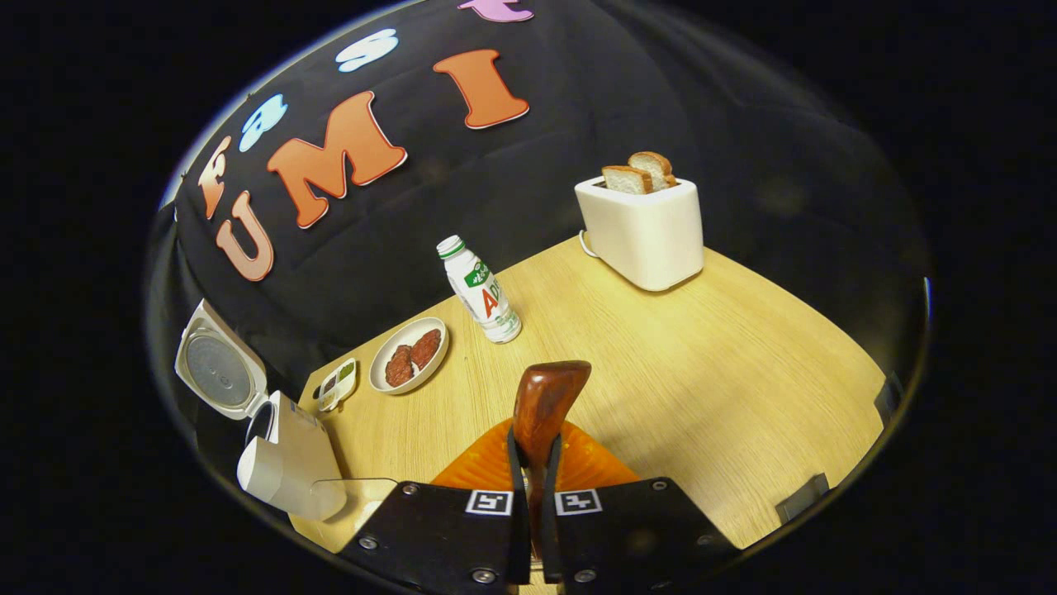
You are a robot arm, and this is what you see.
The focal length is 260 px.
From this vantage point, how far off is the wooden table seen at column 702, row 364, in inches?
9.4 inches
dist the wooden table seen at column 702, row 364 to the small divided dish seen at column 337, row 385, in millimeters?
748 millimeters
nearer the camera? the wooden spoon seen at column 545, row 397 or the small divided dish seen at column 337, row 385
the wooden spoon
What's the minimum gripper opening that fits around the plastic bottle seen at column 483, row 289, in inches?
2.4 inches
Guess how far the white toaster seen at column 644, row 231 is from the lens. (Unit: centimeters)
28.7 centimeters
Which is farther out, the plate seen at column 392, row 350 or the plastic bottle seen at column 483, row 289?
the plate
